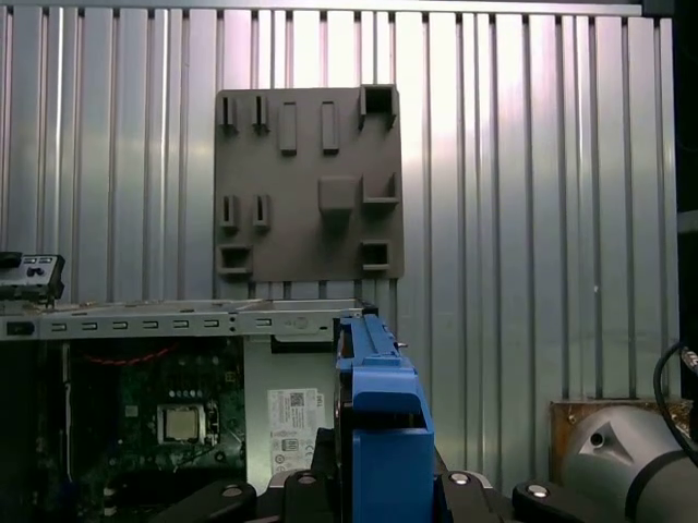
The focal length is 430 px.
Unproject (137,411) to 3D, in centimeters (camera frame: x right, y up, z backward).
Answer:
(-22.6, -15.4, -45.7)

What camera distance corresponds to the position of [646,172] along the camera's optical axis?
19.74 inches

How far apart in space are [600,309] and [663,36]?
13.19 inches

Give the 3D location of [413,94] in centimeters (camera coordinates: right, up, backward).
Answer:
(7.4, 19.9, -49.5)

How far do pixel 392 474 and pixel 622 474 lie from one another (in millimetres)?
415

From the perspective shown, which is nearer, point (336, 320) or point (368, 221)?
point (336, 320)

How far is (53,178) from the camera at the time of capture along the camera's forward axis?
479mm

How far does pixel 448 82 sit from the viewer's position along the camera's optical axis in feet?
1.632

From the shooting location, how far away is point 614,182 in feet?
1.638

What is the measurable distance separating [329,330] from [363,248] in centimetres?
16.0

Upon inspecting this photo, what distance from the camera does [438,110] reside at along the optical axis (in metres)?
0.496

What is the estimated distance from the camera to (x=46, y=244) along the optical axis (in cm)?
47.6

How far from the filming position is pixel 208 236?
0.483m

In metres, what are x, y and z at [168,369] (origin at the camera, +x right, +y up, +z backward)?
(-0.194, -0.110, -0.458)

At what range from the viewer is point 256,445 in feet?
1.060

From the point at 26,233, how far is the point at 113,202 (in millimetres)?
101

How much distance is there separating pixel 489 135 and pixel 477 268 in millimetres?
155

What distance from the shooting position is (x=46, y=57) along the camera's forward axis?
0.483 meters

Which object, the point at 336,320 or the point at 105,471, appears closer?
the point at 336,320

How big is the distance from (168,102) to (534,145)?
0.423 m
